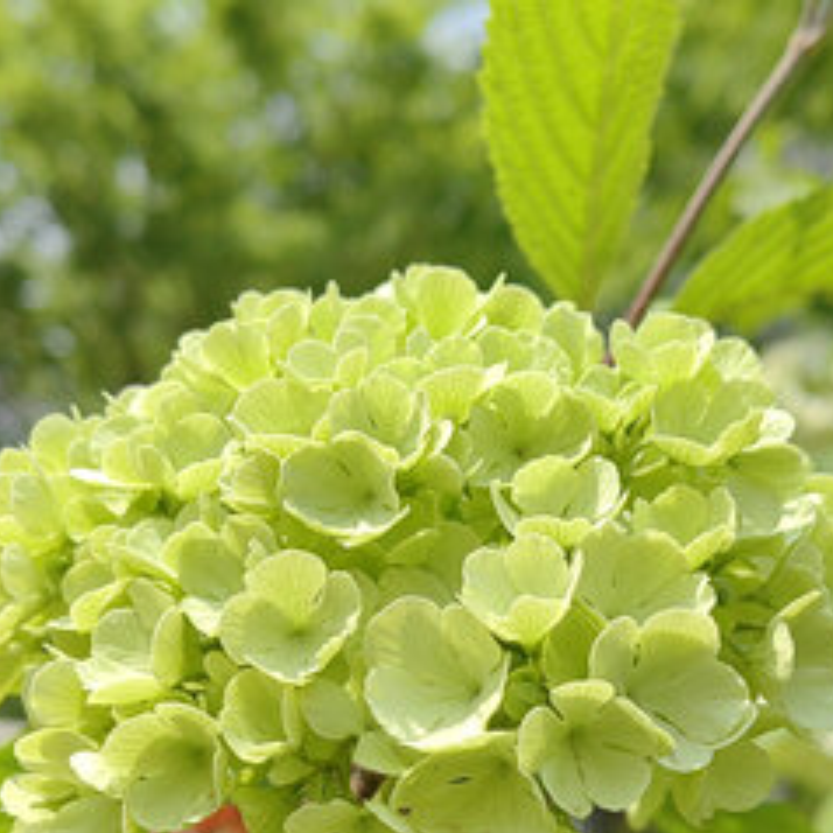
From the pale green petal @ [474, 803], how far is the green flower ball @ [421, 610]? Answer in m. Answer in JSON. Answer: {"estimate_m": 0.019}
